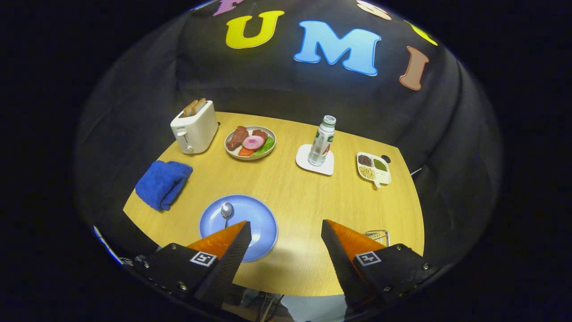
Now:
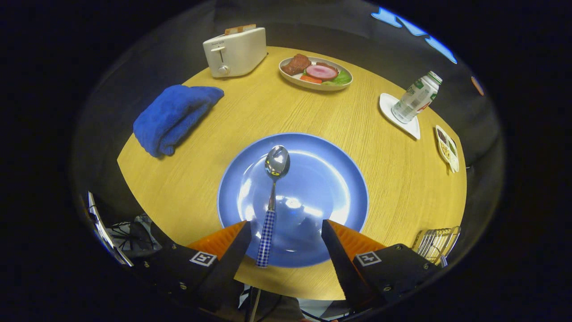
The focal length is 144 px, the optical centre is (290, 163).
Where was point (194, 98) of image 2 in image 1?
[175, 176]
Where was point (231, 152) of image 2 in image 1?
[203, 207]
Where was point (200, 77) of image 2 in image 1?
[173, 150]
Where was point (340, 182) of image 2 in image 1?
[262, 218]
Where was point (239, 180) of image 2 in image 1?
[208, 222]
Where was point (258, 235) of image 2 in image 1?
hidden
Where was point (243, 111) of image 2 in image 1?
[206, 181]
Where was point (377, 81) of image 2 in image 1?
[302, 131]
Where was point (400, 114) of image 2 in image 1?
[311, 161]
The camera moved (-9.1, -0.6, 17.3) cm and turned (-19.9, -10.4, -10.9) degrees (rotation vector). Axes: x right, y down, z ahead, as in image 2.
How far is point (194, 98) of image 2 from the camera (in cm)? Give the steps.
Match in image 1: (175, 176)
Lens distortion: too large to triangulate
Estimated depth ~ 17.7 cm
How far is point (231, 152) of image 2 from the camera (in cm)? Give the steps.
Match in image 1: (203, 207)
Lens distortion: too large to triangulate
Estimated depth ~ 21.0 cm
